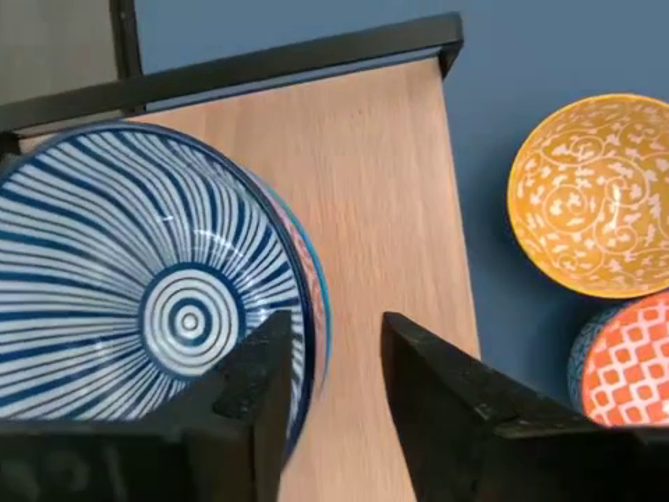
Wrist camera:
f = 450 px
(1) Lateral shift needed to align the end effector with the small orange-red patterned bowl seen at (x=658, y=374)?
Solution: Right by 0.23 metres
(2) distance camera the small orange-red patterned bowl seen at (x=658, y=374)
Solution: 0.30 metres
